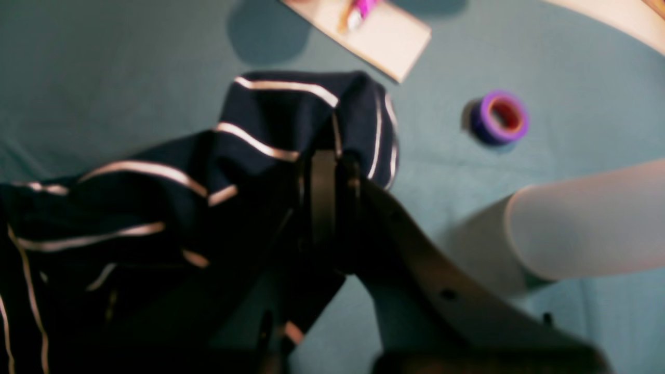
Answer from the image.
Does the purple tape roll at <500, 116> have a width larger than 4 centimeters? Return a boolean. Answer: True
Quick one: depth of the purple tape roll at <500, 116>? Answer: 0.275 meters.
